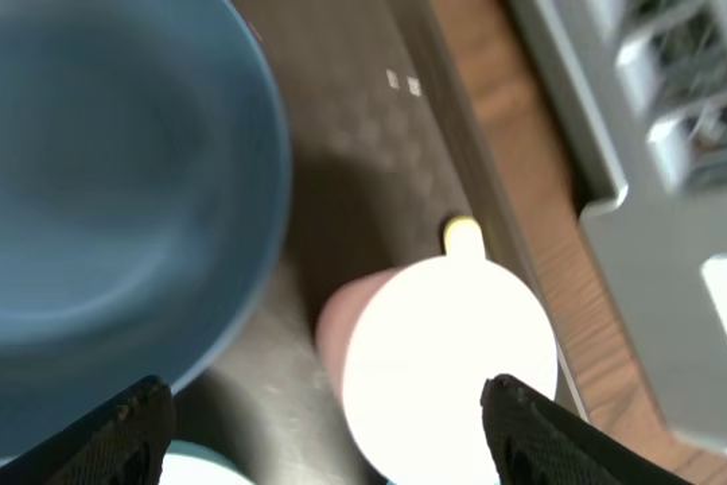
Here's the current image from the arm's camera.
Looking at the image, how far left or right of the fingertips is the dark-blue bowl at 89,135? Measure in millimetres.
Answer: From here, 106 mm to the left.
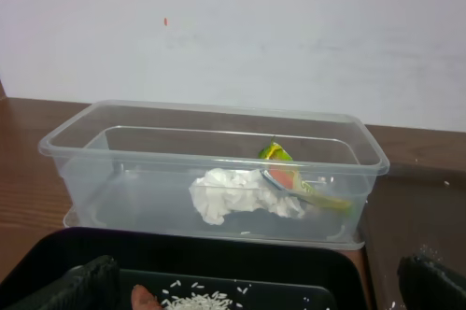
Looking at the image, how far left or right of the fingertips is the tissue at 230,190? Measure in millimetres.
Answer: From here, 27 mm to the left.
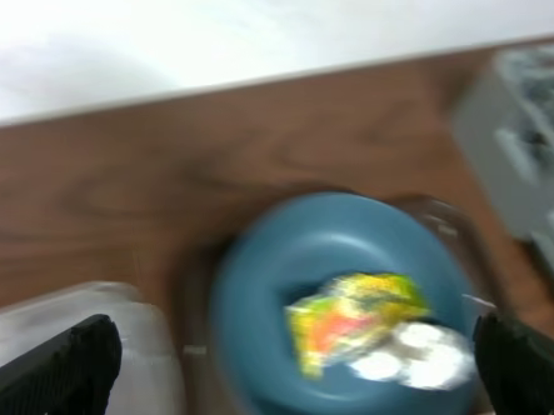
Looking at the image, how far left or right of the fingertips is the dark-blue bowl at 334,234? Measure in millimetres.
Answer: From here, 37 mm to the right.
